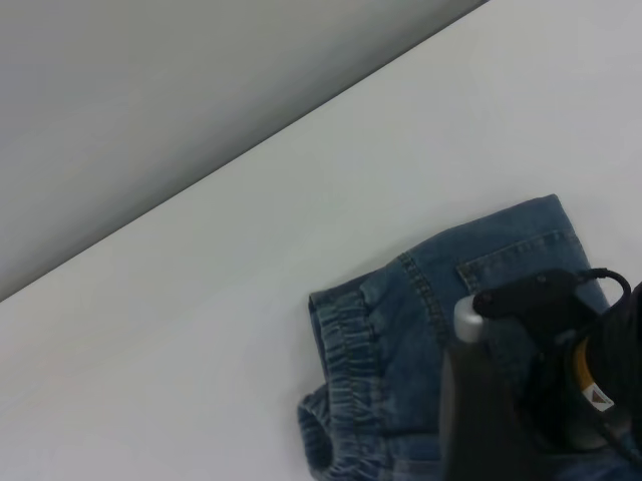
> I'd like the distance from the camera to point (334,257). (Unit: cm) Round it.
Approx. 55 cm
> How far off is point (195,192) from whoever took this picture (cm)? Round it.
Approx. 61 cm
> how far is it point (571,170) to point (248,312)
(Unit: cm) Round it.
Approx. 31 cm
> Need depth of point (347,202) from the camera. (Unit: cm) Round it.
Approx. 57 cm
